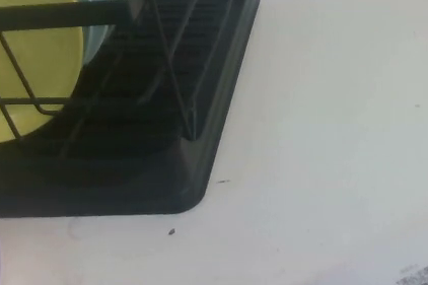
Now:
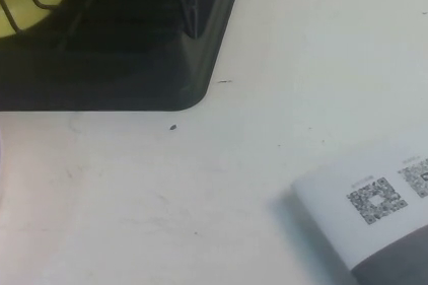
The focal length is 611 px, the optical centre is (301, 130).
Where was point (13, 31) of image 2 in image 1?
[14, 137]
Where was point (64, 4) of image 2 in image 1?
[65, 110]
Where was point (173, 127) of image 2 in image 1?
[172, 231]
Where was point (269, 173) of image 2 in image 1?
[267, 281]
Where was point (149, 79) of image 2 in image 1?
[148, 184]
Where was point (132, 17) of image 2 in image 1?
[132, 121]
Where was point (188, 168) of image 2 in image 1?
[186, 276]
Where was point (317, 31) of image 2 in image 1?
[314, 126]
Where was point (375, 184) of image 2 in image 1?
out of view
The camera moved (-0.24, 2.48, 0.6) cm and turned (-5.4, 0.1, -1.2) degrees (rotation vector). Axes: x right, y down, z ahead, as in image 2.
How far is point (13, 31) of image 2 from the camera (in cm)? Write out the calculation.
In image 1: (14, 137)
Lens distortion: small
Corrected for the turn = (14, 137) rotated by (5.4, -0.1, 1.2) degrees = (12, 73)
Parallax in y = 73 − 31 = 42 px
Pixels from centre = 73 − 130 = -57 px
Depth = (focal length × move down − pixels from centre × move ahead) ÷ parallax = (611 × 2.48 − (-57) × 0.6) ÷ 42 = (1515.28 − (-34.2)) ÷ 42 = 1549.48 ÷ 42 = 36.9 cm
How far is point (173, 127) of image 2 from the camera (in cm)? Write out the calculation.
In image 1: (172, 231)
Lens distortion: small
Corrected for the turn = (172, 231) rotated by (5.4, -0.1, 1.2) degrees = (171, 170)
Parallax in y = 170 − 127 = 43 px
Pixels from centre = 170 − 130 = 40 px
Depth = (focal length × move down − pixels from centre × move ahead) ÷ parallax = (611 × 2.48 − 40 × 0.6) ÷ 43 = (1515.28 − 24) ÷ 43 = 1491.28 ÷ 43 = 34.7 cm
